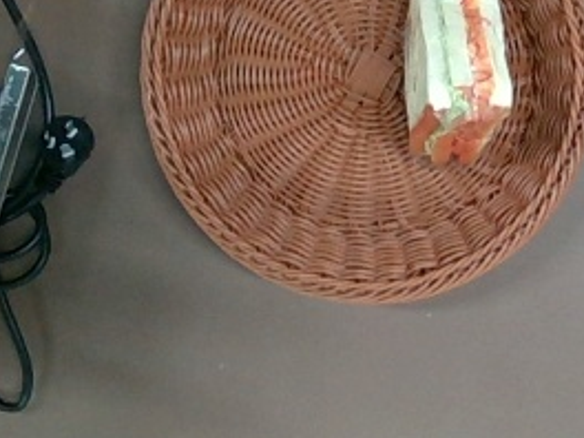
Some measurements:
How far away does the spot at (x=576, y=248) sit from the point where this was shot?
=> The spot at (x=576, y=248) sits 0.584 m from the camera.
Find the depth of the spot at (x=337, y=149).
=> The photo places the spot at (x=337, y=149) at a depth of 0.592 m.
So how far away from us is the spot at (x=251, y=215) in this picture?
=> The spot at (x=251, y=215) lies at roughly 0.591 m from the camera.
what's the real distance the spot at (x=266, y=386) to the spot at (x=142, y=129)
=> The straight-line distance between the spot at (x=266, y=386) and the spot at (x=142, y=129) is 0.206 m.
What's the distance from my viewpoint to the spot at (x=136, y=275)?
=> The spot at (x=136, y=275) lies at roughly 0.650 m from the camera.
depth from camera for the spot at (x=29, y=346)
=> The distance between the camera and the spot at (x=29, y=346) comes out to 0.676 m.
